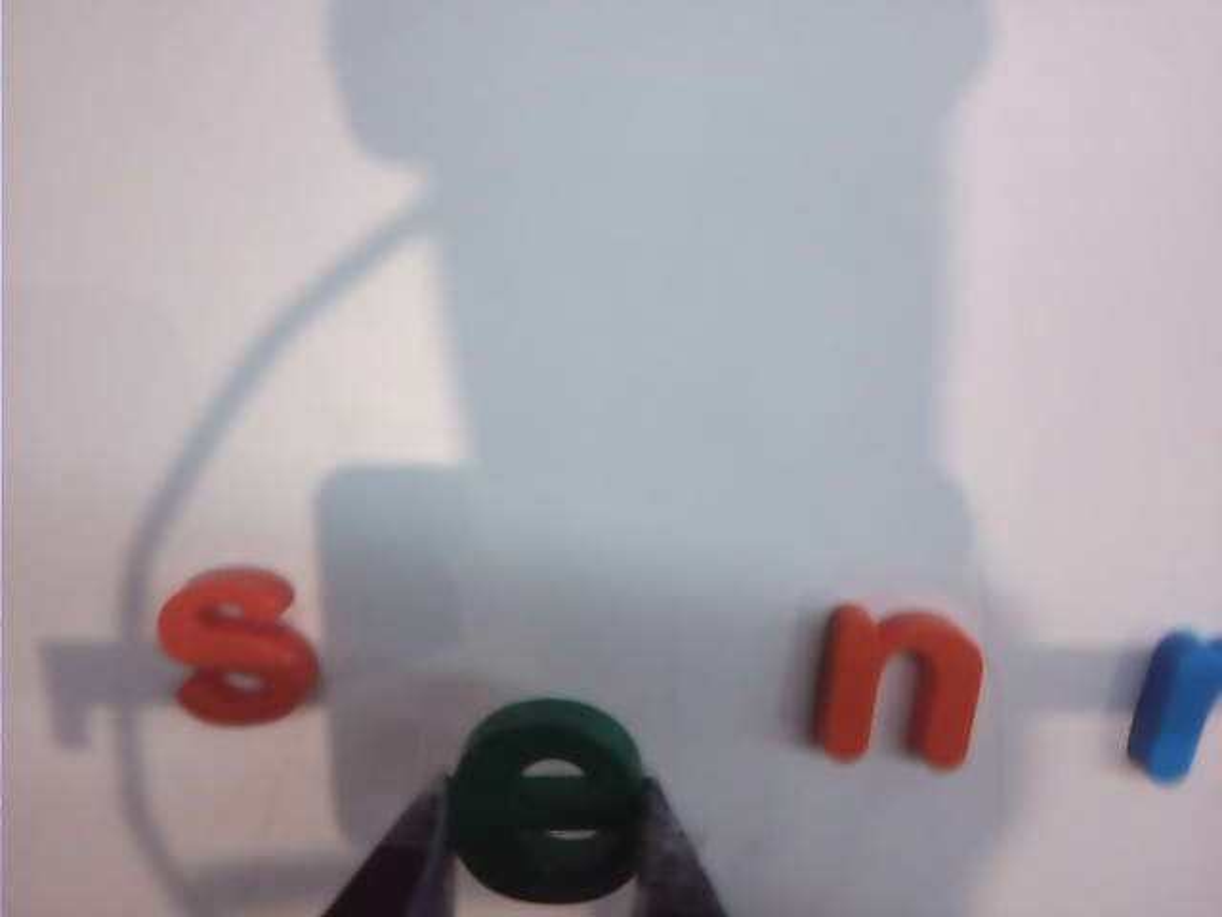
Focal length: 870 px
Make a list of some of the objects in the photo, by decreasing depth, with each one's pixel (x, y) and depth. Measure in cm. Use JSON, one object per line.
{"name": "blue magnetic letter", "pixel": [1182, 681], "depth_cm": 12.9}
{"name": "red magnetic letter", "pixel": [252, 667], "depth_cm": 12.9}
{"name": "red magnetic letter", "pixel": [856, 650], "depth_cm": 12.7}

